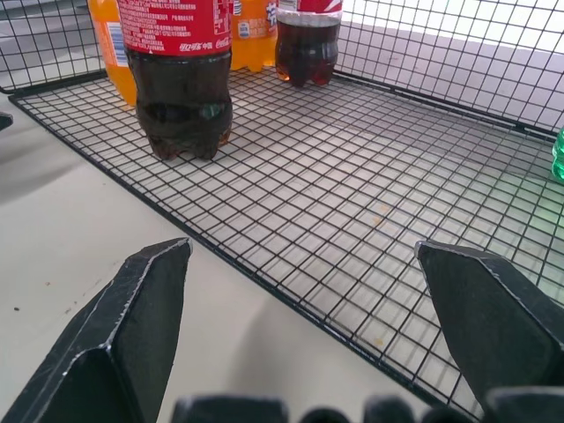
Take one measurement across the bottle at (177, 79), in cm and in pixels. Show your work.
Actual span ≈ 5.5 cm
Edges: (135, 79), (227, 79)
Apparent span = 227 − 135 = 92 px
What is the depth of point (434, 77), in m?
0.376
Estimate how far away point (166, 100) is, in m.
0.205
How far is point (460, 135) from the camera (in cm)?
29.4
